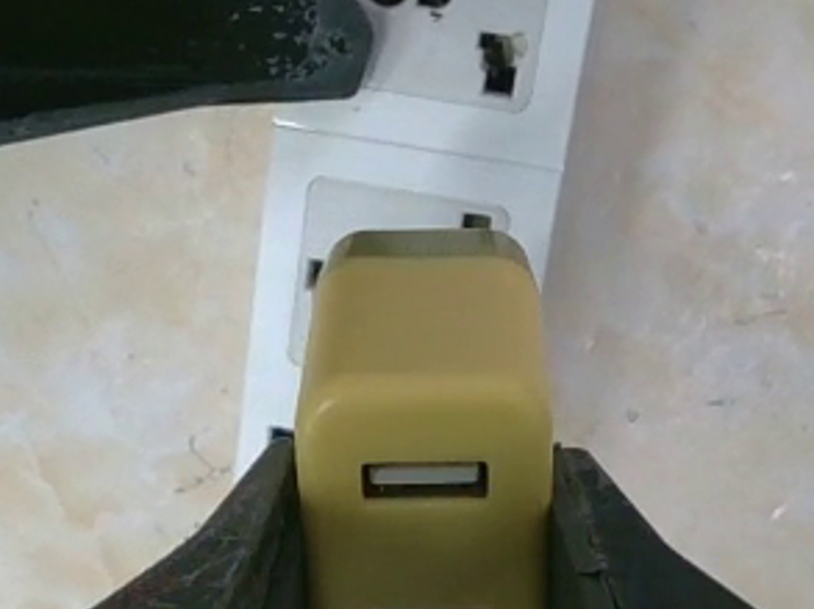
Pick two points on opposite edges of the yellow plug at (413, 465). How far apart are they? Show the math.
True size ≈ 2.5 cm
Opposite edges: (298, 465), (551, 465)
Apparent size = 551 - 298 = 253 px
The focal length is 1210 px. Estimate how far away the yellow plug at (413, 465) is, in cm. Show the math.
Distance from the camera = focal length · true size / apparent size = 1210 · 2.5 / 253 = 12.0 cm
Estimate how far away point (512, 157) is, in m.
0.20
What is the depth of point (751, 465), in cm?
24.3
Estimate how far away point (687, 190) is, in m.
0.23
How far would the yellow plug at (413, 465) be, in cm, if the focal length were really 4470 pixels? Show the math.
Distance from the camera = focal length · true size / apparent size = 4470 · 2.5 / 253 = 44.2 cm
